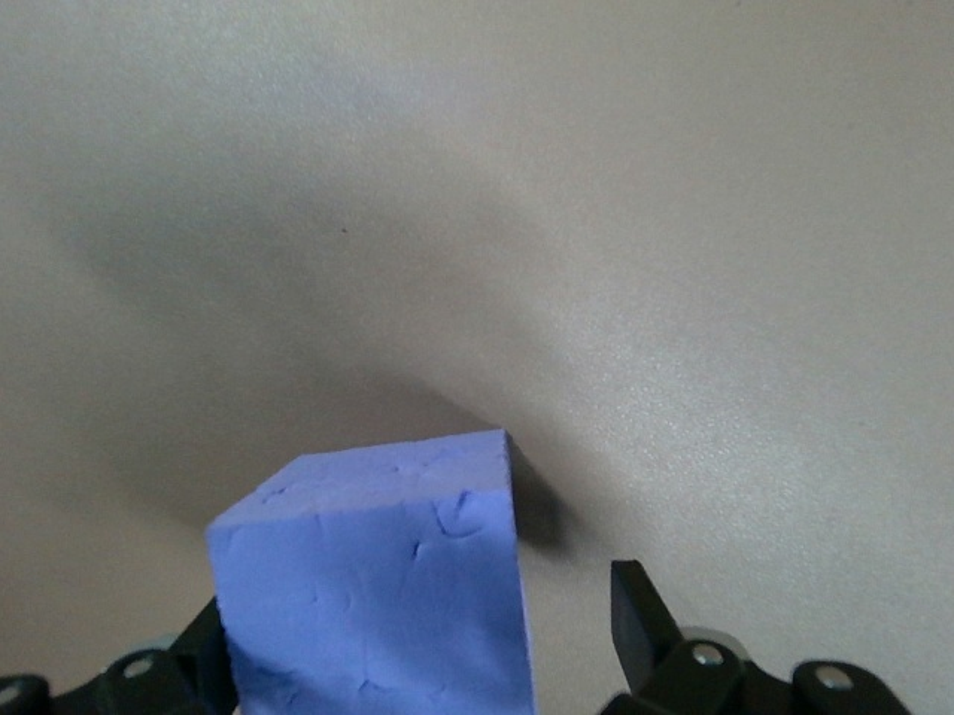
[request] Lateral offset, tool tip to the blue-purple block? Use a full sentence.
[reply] The arm's lateral step to align the jaws with the blue-purple block is 11 mm to the left.
